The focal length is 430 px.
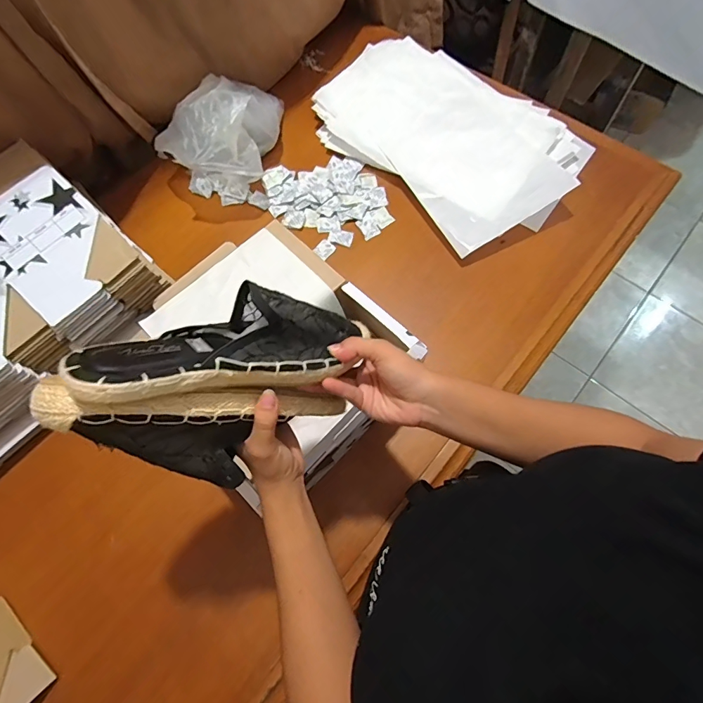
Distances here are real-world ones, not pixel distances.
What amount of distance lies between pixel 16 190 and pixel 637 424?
0.79 m

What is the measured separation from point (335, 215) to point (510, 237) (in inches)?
11.65

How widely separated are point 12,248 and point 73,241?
7.8 centimetres

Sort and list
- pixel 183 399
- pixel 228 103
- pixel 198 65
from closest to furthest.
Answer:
pixel 183 399
pixel 228 103
pixel 198 65

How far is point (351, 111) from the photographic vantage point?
31.28 inches

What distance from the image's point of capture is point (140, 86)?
28.01 inches

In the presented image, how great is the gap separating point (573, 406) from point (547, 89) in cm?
169.0

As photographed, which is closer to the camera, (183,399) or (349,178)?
(183,399)

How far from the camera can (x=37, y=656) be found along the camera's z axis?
20.78 inches

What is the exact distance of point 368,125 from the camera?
0.79 meters

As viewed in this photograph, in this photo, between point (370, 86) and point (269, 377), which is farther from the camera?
point (370, 86)

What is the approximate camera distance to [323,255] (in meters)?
0.72

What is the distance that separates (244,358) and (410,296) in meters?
0.42

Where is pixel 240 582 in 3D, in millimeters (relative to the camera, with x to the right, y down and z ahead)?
(-144, 298, 553)

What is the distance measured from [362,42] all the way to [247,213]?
1.605 feet

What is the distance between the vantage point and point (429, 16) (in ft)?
3.26

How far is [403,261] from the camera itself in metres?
0.72

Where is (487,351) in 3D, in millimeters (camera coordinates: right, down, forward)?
(206, -1, 650)

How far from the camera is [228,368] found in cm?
31.7

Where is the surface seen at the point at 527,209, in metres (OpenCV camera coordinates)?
(0.287, -0.231, 0.699)

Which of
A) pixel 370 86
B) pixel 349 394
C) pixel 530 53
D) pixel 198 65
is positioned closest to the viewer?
pixel 349 394

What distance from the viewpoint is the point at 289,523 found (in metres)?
0.37
